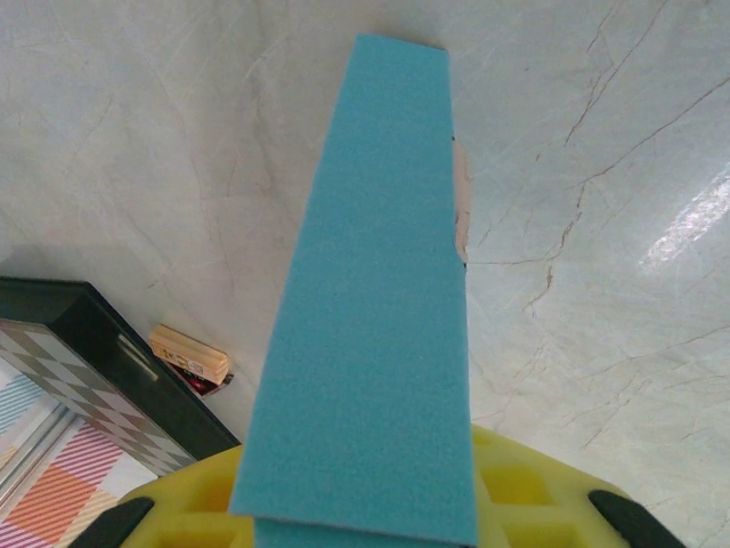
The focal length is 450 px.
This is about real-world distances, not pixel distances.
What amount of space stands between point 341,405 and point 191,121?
16.8 cm

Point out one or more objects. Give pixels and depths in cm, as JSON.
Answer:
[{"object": "paper box", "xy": [376, 285], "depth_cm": 7.4}]

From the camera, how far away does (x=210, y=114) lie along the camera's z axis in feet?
0.60

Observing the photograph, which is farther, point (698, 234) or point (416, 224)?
point (698, 234)

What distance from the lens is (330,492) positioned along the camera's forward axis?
5.3cm

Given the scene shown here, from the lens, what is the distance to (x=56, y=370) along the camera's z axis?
40.2cm

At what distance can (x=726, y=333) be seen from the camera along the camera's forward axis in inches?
6.59

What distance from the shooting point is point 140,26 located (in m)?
0.16

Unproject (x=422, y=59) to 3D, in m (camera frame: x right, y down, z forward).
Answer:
(0.017, -0.059, 0.122)

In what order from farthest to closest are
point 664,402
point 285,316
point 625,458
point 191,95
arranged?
1. point 625,458
2. point 664,402
3. point 191,95
4. point 285,316

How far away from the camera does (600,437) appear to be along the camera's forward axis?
0.24 m

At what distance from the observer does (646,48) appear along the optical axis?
0.12 metres

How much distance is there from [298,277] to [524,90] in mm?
100

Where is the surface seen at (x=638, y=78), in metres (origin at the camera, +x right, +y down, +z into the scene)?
(0.075, -0.053, 0.120)

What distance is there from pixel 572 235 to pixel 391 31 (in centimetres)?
9.4

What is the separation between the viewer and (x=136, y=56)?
0.17m

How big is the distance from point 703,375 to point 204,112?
0.768ft

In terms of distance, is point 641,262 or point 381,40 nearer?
point 381,40
